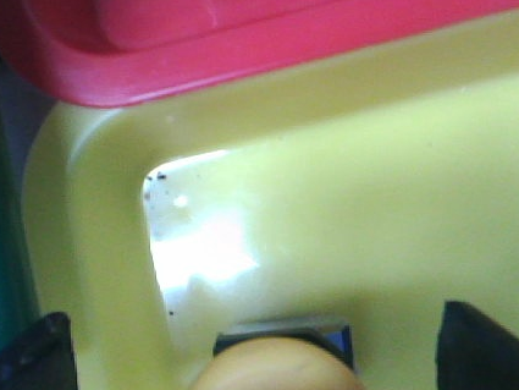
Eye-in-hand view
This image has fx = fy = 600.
If the image were rotated a full 360 degrees, which side would the yellow tray near (374, 185) be on, left or right?
[a] left
[b] right

b

If the camera rolled a half turn around its lens axis, which side of the image would the yellow tray near (374, 185) be on, left or right?
[a] left
[b] right

a

Left or right: which direction should I push the red tray near (98, 5) to widen its gap from the photo's centre line?
[a] right
[b] left

b

